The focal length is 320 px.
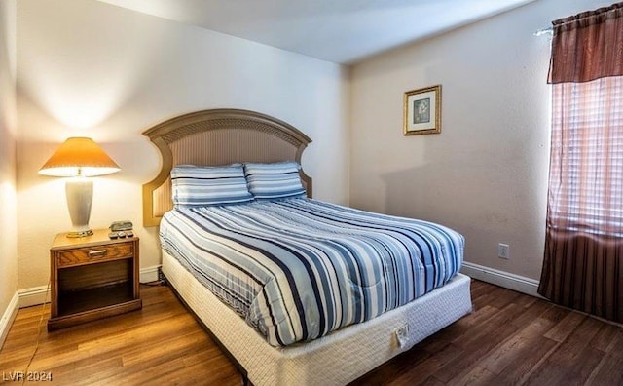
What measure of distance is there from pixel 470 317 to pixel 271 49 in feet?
10.00

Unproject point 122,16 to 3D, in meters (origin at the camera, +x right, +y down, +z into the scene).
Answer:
(-1.51, -1.41, 2.55)

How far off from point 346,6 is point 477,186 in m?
1.89

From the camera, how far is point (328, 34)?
308cm

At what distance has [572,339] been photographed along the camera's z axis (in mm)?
1901

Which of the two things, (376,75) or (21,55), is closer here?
(21,55)

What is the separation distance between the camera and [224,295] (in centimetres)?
158

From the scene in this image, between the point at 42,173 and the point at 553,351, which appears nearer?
the point at 553,351

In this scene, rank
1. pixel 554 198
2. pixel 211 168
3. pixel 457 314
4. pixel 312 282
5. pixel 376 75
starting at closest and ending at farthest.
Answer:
pixel 312 282
pixel 457 314
pixel 554 198
pixel 211 168
pixel 376 75

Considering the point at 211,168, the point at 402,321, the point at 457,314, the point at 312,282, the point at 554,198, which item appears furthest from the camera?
the point at 211,168

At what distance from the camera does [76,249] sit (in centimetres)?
202

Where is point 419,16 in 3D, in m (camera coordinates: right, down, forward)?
(0.91, -1.49, 2.70)

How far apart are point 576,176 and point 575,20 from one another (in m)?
1.06

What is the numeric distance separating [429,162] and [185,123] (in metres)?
2.36

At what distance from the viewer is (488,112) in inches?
108

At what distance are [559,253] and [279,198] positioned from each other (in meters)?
2.26

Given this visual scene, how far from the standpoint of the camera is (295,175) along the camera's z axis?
3.25 metres

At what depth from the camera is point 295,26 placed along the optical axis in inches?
114

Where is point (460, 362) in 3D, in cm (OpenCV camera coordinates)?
(78, 88, 167)

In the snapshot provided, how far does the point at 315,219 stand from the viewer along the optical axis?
2217 mm

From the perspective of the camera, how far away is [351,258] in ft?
4.75

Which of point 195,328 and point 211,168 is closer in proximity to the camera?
point 195,328

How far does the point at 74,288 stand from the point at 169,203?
0.93 m
